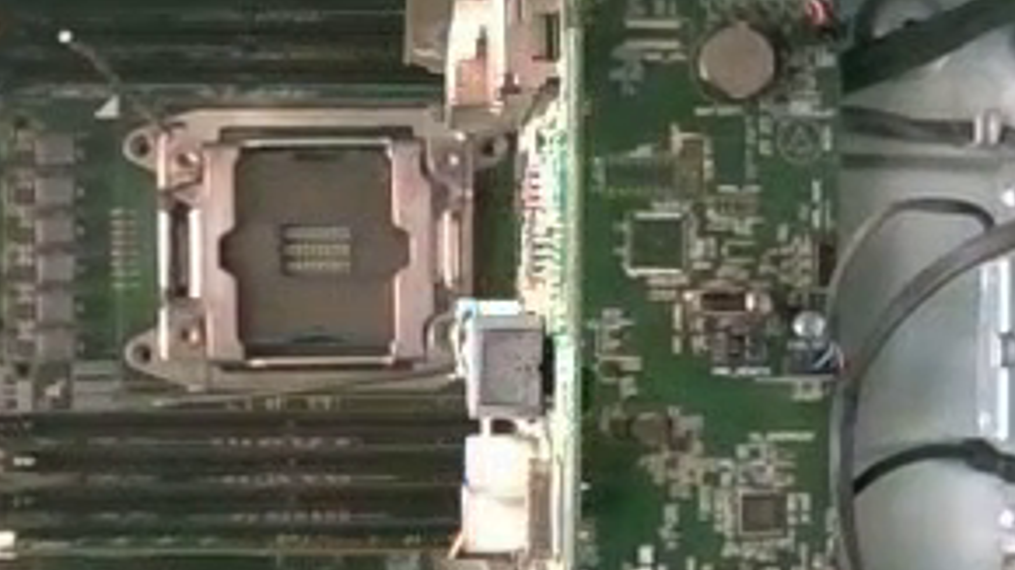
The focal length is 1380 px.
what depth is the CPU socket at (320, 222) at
0.372 meters
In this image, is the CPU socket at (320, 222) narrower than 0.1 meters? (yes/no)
yes
